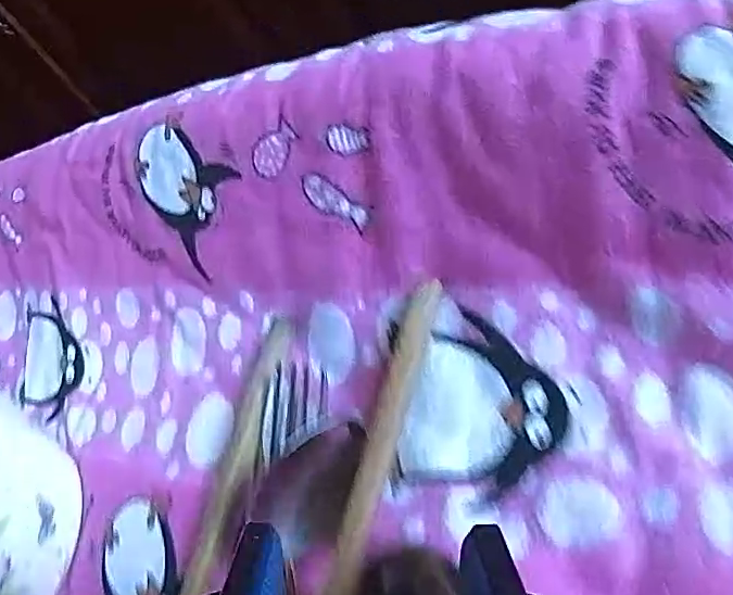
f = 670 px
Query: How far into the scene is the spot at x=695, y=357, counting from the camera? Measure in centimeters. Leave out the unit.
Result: 14.5
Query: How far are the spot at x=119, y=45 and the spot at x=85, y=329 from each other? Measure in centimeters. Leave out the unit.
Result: 78.1
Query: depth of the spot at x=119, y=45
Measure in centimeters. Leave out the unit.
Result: 89.3
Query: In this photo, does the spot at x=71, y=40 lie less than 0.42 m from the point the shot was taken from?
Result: No.
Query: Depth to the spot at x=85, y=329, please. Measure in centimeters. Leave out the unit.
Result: 26.2
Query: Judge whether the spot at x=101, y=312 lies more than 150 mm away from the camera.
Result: Yes.
